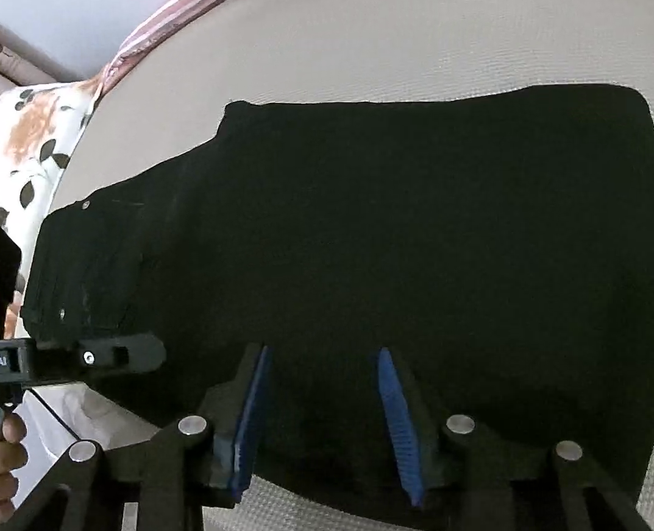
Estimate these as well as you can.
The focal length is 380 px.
Prompt: Give me the range from the camera to the surface at <418, 162>. (in m)
Response: The camera is 0.186 m from the surface at <418, 162>.

Prompt: In this image, which is closer: the surface at <576, 265> or the surface at <291, 252>?
Response: The surface at <576, 265> is closest.

Prompt: How far away does the surface at <512, 399> sit from the point where this was shot, in m?
Response: Depth: 0.123 m.

Prompt: Checking: how far is the surface at <263, 282> from my camera right now, in m?
Response: 0.208 m from the camera.

Prompt: Length of the straight line joining the surface at <447, 291> and the surface at <512, 399>, in m?
Response: roughly 0.054 m

Prompt: Distance of the surface at <447, 291> from camera < 0.33 m? Reply YES or NO.
Response: YES

Prompt: Need depth of the surface at <437, 346> from the camera. (in m)
Response: 0.148 m from the camera.

